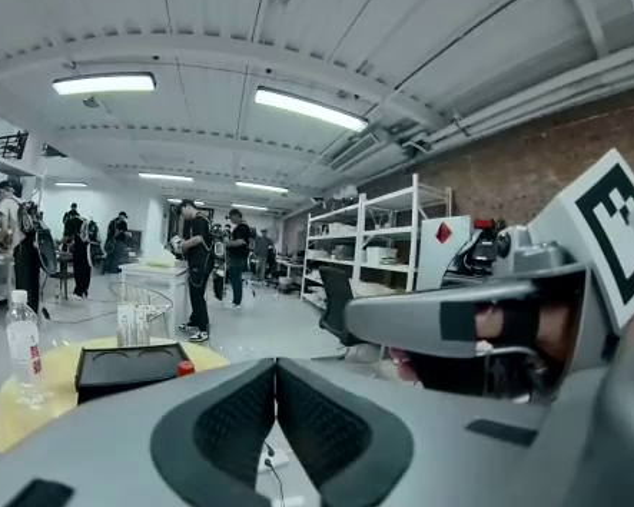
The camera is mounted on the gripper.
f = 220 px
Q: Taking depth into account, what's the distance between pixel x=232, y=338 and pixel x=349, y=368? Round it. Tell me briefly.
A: Close to 137cm.
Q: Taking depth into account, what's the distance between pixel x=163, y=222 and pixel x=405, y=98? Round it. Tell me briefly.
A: Close to 527cm.
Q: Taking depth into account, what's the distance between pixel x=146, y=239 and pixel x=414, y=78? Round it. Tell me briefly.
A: Close to 553cm.
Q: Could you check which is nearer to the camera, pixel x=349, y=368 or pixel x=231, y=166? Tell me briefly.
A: pixel x=349, y=368
